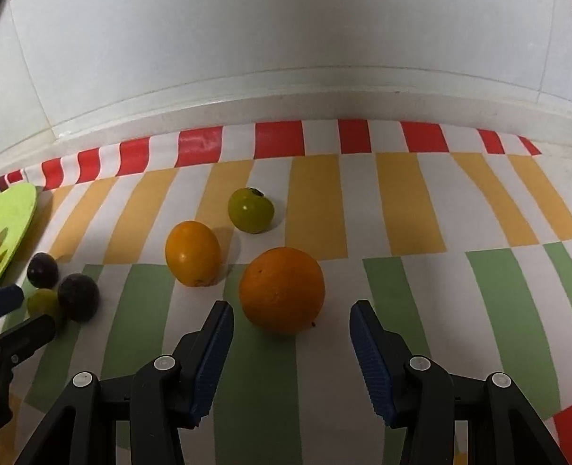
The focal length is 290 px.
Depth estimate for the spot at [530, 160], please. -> 211 mm
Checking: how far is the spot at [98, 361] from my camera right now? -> 130 mm
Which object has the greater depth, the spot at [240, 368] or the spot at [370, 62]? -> the spot at [370, 62]
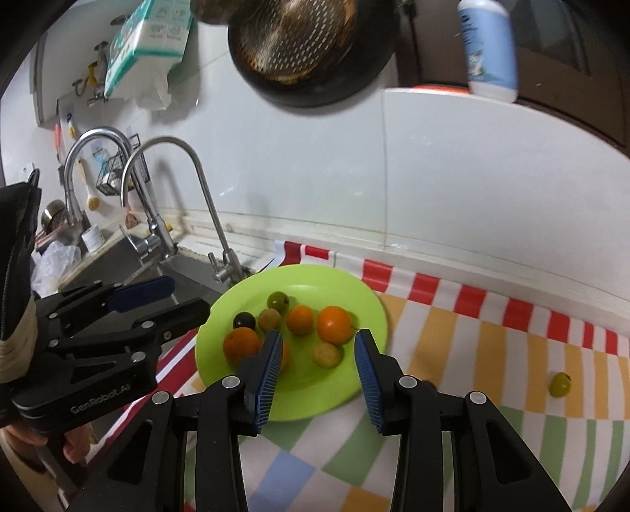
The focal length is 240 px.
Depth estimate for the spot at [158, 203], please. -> 614 mm
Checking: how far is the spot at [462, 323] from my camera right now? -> 253 mm
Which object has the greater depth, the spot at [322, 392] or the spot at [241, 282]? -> the spot at [241, 282]
